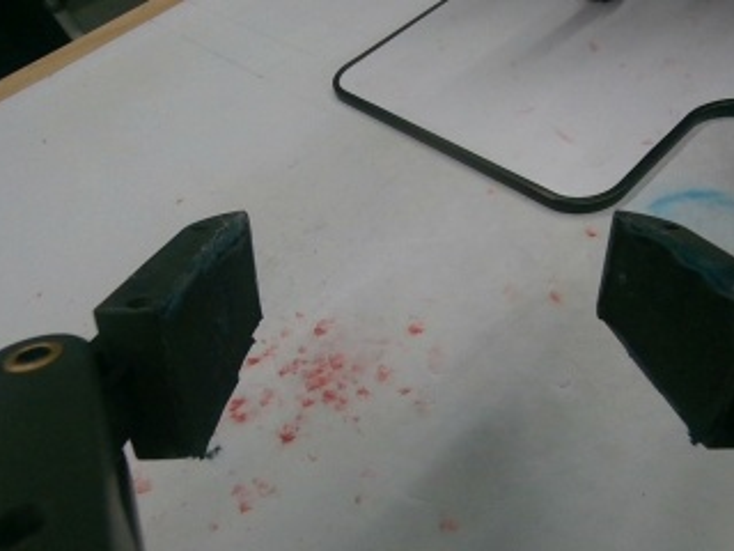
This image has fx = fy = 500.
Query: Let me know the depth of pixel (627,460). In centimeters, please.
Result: 12 centimeters.
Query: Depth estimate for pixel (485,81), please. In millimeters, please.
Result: 224 millimeters.
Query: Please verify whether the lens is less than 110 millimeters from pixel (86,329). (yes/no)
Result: No.
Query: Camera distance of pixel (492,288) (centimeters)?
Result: 16 centimeters.
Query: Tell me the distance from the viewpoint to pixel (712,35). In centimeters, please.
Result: 20 centimeters.
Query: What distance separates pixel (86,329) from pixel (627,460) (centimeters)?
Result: 19 centimeters.
